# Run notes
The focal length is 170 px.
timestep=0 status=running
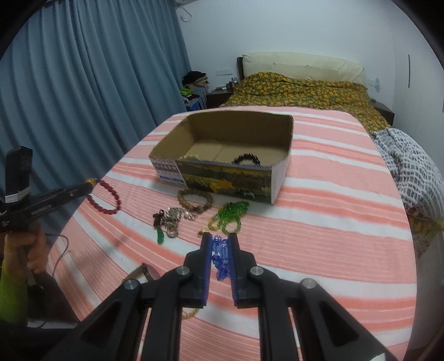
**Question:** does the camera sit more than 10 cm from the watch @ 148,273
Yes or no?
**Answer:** yes

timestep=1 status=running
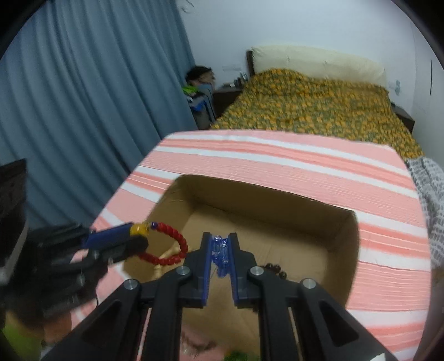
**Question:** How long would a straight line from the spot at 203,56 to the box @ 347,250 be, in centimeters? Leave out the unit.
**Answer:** 261.6

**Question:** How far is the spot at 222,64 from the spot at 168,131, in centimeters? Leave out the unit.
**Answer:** 126.5

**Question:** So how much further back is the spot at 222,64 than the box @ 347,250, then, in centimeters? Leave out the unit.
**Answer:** 170.4

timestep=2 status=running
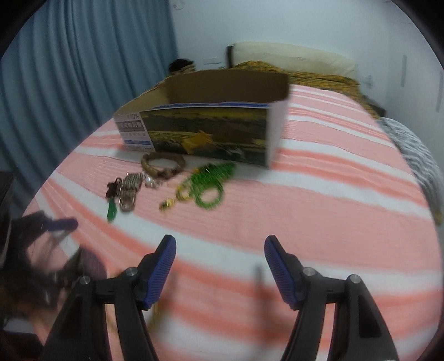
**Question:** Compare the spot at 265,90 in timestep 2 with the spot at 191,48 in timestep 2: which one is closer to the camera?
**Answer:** spot at 265,90 in timestep 2

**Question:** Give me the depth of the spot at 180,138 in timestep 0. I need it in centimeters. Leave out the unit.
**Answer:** 45.6

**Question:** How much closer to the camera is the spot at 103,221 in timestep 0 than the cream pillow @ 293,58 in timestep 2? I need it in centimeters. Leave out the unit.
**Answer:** 106.4

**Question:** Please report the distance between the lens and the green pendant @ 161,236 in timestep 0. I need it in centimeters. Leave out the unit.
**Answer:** 29.7

